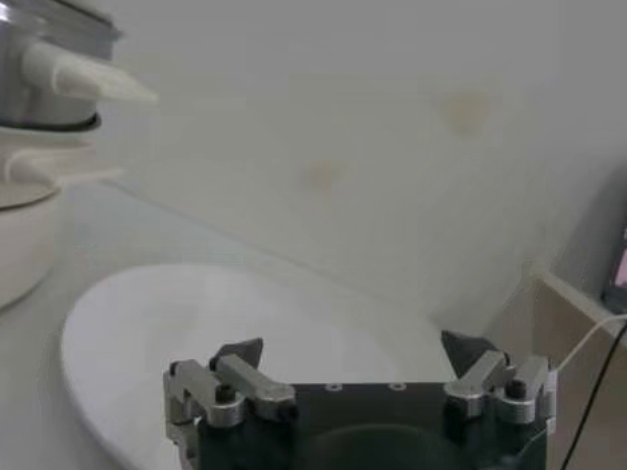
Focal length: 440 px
| spatial distance the spot at pixel [80, 47] to the spot at pixel [499, 135] (centimeters) | 57 |
| sensor-to-spot at pixel [427, 206] distance (centimeters) | 69 |
| camera range to the spot at pixel [30, 361] (centimeters) | 30 |
